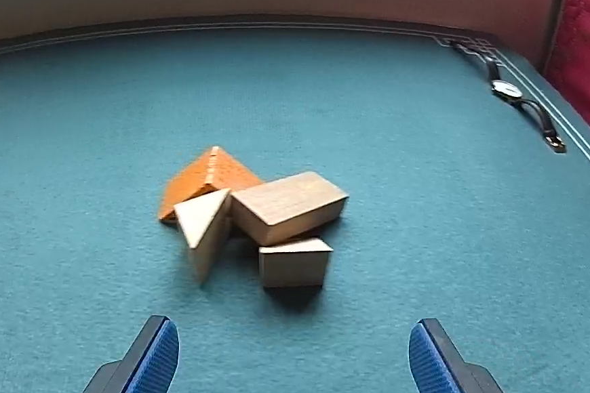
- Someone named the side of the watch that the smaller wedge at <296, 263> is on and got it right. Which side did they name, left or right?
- Left
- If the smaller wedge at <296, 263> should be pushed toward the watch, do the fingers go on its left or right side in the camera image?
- Left
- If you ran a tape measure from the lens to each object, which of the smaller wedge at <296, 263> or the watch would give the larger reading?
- The watch
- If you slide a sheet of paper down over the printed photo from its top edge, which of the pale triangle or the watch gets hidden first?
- The watch
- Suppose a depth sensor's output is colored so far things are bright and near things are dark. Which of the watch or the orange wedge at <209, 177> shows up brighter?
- The watch
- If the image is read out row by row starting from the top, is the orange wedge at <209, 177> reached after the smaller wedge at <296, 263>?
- No
